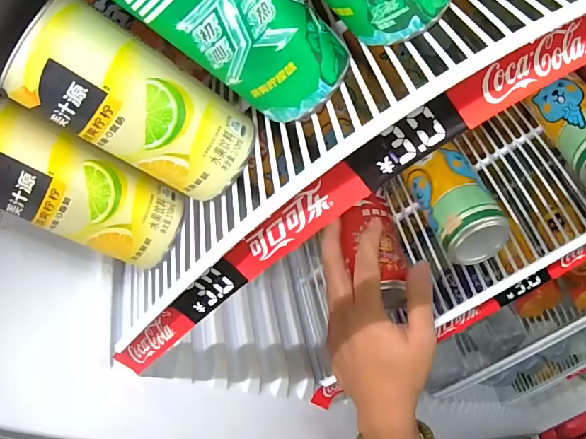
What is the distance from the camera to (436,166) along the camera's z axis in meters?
0.347

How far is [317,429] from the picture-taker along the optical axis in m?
0.376

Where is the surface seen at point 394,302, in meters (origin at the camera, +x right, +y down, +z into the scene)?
(0.088, 0.071, 0.362)

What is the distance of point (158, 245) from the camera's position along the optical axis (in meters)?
0.259

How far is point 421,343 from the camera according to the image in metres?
0.314

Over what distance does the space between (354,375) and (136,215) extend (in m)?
0.213

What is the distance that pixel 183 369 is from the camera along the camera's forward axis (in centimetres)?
30.3

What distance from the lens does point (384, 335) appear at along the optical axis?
319 millimetres

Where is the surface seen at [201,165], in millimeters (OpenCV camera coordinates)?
(-50, -29, 227)

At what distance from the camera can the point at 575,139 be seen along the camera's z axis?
274 mm

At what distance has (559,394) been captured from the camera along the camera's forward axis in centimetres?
97.1

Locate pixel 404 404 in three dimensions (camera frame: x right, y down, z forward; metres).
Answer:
(0.083, 0.144, 0.309)

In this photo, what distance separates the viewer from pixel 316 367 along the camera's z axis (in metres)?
0.415

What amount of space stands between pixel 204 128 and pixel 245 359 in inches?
8.31
